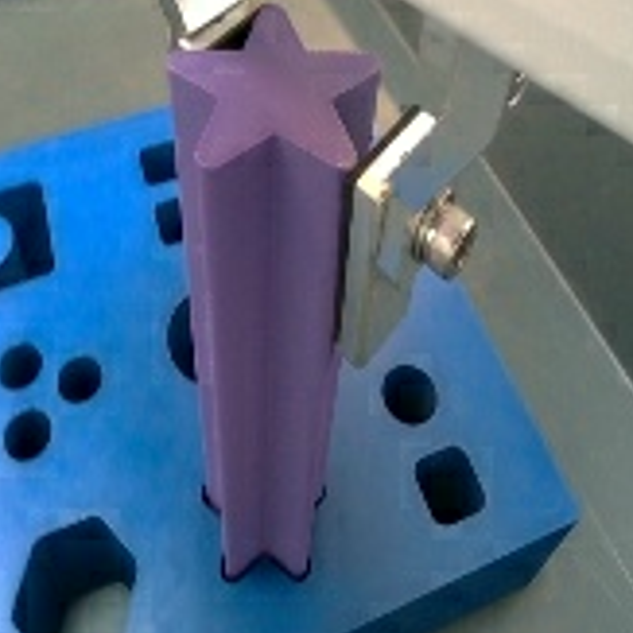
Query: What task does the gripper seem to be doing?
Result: It seems to be inserting a purple star-shaped peg into, or pulling it out of, a matching hole in a blue board.
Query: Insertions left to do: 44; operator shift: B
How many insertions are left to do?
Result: 44 insertions
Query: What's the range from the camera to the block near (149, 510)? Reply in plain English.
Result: The block near (149, 510) sits about 21.5 centimeters away.
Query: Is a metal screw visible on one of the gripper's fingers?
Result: Yes, it is.
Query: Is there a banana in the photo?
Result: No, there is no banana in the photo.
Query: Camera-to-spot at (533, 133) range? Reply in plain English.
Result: It's roughly 36.7 centimeters from the lens.
